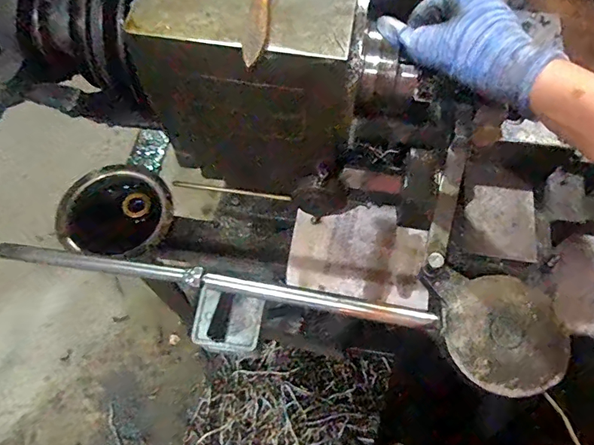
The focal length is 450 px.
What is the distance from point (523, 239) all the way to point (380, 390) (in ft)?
2.71

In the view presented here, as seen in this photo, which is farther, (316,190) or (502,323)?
(316,190)

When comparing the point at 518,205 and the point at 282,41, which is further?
the point at 518,205

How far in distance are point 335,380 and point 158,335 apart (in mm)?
513

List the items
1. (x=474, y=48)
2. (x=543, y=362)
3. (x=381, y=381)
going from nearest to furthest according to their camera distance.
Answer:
(x=474, y=48)
(x=543, y=362)
(x=381, y=381)

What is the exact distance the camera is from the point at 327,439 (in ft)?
3.44

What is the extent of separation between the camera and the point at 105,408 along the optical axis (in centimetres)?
119.3

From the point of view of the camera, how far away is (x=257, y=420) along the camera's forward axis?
1.08 metres

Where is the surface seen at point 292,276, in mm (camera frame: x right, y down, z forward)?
(-6, 72, 591)

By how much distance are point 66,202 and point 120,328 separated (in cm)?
82.7

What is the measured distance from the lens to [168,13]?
349mm

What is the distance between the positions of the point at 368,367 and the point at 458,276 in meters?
0.82

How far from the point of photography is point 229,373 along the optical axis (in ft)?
3.87

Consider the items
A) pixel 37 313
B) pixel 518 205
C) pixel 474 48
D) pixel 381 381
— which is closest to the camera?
pixel 474 48

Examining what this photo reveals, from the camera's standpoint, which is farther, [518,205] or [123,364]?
[123,364]

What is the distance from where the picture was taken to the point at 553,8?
59.2 cm

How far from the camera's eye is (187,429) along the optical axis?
1139 millimetres

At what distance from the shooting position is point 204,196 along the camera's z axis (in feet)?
1.96

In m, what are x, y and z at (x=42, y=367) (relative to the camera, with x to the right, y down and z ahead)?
(-0.706, 0.404, 1.250)

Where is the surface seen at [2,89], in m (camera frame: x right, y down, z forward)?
(-0.269, -0.121, 0.418)

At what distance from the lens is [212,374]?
3.913 ft

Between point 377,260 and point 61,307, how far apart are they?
109.0 cm

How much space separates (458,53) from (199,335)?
0.45 meters
